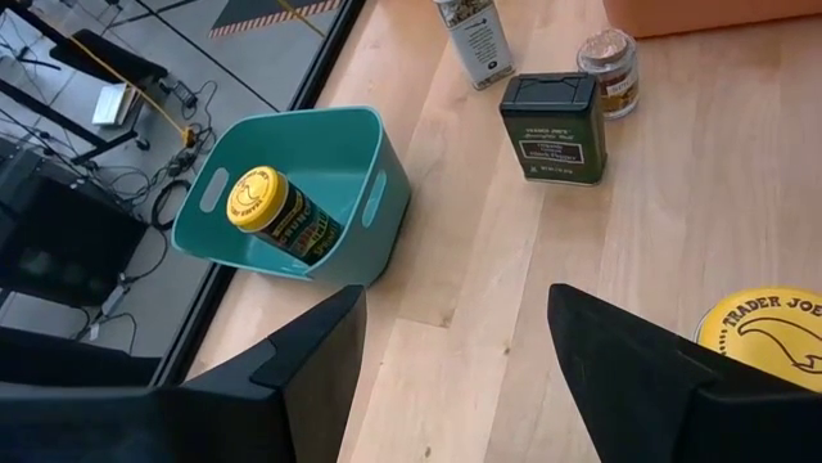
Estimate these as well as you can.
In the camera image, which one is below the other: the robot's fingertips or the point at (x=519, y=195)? The robot's fingertips
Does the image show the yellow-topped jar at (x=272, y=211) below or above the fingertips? Above
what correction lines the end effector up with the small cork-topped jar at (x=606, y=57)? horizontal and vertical Right: 5 in, then up: 3 in
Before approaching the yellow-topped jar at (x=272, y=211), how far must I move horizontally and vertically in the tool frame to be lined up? Left: 4 in, then down: 1 in
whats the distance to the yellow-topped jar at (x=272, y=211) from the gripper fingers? Approximately 8 in
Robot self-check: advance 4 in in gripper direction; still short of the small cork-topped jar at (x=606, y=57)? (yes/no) Yes
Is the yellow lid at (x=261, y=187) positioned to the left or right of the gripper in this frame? Left
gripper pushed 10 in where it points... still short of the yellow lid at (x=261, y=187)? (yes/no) No
